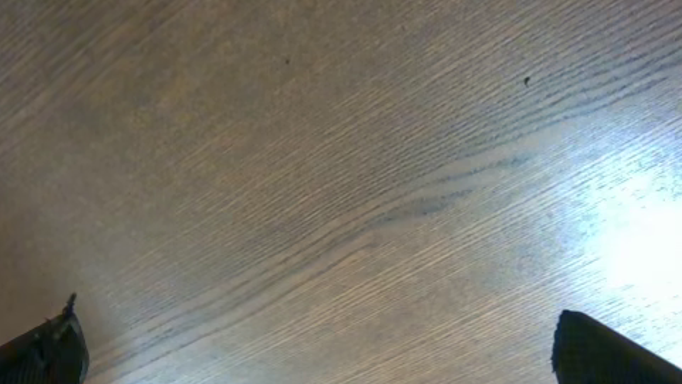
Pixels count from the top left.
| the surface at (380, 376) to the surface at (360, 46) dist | 20.9 centimetres |
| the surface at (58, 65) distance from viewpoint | 24.5 centimetres |
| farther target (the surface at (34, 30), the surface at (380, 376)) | The surface at (380, 376) |
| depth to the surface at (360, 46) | 24.0 centimetres |
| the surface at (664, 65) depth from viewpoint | 24.2 centimetres |
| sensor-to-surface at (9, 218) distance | 27.6 centimetres |
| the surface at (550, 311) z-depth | 29.0 centimetres |
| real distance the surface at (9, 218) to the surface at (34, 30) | 12.0 centimetres |
